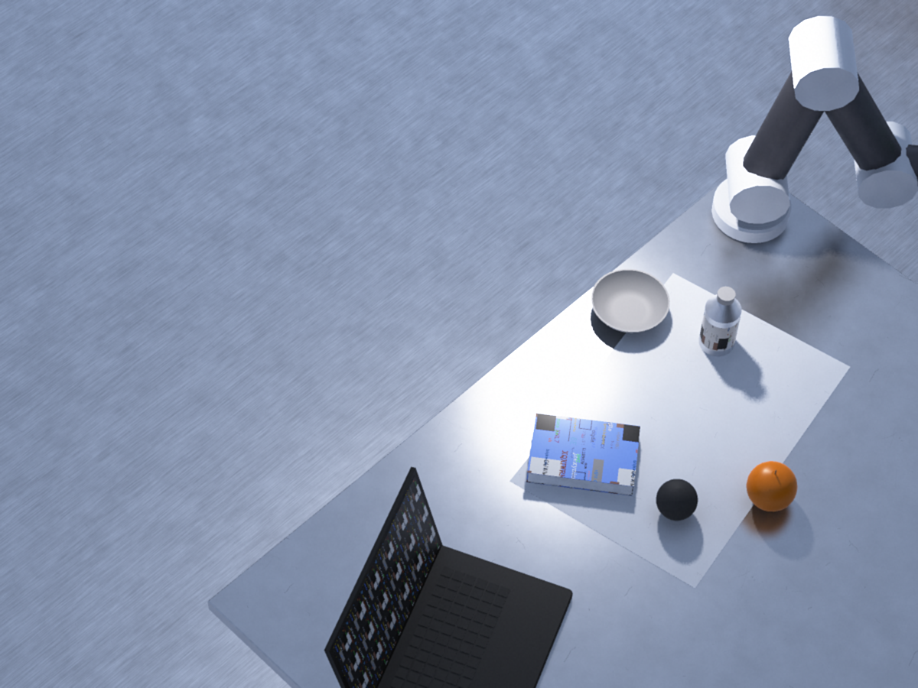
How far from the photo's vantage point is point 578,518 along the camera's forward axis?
11.469 ft

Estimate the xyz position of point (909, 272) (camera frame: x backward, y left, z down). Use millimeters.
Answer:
(-4633, -960, -152)

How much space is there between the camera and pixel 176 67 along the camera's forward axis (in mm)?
4927

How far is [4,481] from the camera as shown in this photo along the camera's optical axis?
4273 millimetres

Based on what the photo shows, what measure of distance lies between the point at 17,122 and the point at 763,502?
2124 millimetres

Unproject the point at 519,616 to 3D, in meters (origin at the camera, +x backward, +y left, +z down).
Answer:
(-3.376, -0.094, 0.423)

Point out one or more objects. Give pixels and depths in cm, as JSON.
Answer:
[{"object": "ball", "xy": [676, 499], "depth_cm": 344.8}, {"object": "bowl", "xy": [630, 300], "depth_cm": 375.0}]

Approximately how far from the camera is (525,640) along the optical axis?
335.1 centimetres

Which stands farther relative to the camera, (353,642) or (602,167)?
(602,167)

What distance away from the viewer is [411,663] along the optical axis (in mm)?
3323

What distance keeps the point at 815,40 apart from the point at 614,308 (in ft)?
1.881

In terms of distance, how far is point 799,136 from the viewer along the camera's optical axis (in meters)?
3.647

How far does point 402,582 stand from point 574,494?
361 mm

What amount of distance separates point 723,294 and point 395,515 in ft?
2.350

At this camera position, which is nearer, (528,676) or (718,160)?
(528,676)

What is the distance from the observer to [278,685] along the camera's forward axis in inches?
158.58

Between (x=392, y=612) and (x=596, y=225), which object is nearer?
(x=392, y=612)

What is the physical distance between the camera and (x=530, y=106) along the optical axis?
4.884 metres
